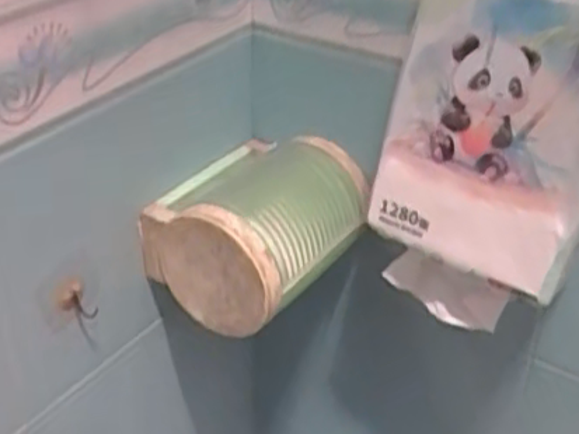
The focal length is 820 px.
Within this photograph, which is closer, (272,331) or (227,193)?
(227,193)

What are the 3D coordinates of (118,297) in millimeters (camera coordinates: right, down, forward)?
(-163, 77, 777)

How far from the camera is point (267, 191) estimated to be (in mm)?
819

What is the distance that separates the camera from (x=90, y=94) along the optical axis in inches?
25.78

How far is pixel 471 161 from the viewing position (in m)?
0.635

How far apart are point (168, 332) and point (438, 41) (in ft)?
1.410

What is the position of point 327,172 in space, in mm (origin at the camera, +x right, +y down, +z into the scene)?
(38, -45, 841)

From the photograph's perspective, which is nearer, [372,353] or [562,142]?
[562,142]

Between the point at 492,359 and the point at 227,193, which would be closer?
the point at 227,193

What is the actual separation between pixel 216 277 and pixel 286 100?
34.8 cm

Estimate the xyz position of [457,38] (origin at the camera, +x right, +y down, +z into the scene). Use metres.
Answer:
(0.124, -0.132, 0.613)

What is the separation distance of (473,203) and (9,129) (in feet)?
1.175

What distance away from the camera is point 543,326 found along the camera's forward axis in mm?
843

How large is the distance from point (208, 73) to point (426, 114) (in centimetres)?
25.4

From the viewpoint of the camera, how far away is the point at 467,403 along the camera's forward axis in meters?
0.935

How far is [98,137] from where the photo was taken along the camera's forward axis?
671 millimetres

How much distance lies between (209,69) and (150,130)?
0.091m

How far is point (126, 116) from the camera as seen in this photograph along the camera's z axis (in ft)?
2.320

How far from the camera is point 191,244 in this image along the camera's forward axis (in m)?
0.716

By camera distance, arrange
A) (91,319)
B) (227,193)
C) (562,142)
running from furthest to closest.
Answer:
(227,193) > (91,319) > (562,142)

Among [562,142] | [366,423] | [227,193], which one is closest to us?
[562,142]

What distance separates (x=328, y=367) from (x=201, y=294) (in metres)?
0.248

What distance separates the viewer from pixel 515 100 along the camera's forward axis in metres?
0.608
